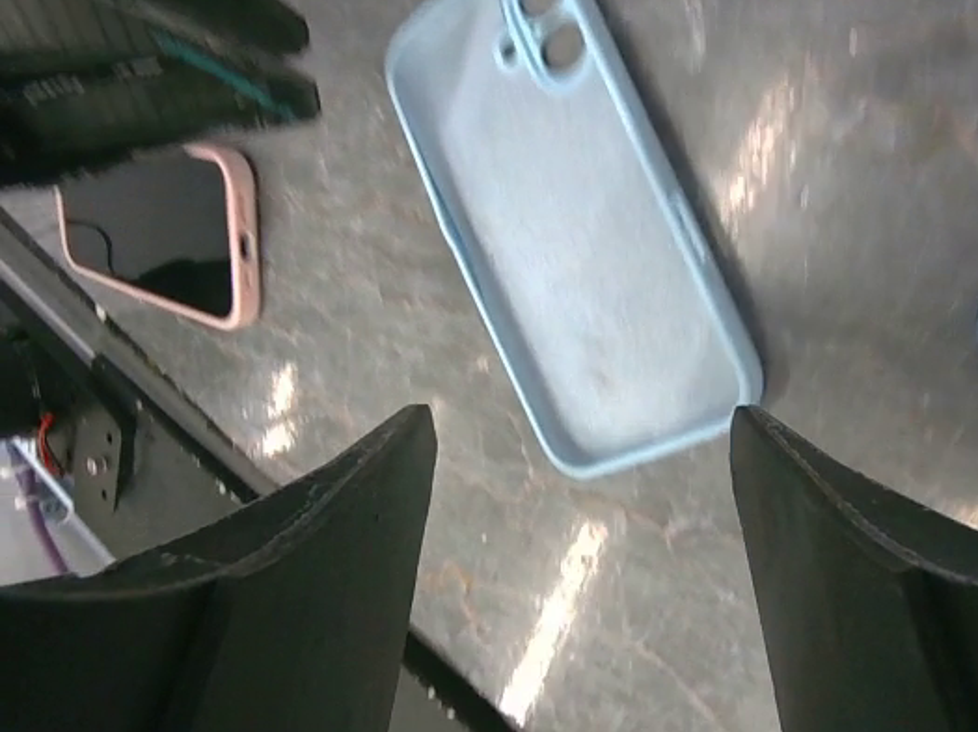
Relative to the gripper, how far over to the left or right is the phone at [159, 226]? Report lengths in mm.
left 192
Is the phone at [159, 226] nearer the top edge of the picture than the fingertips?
yes
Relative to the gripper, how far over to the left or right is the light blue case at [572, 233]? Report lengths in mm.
left 3
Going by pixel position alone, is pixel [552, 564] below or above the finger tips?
below
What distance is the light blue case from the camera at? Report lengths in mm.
222
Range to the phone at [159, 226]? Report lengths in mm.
325
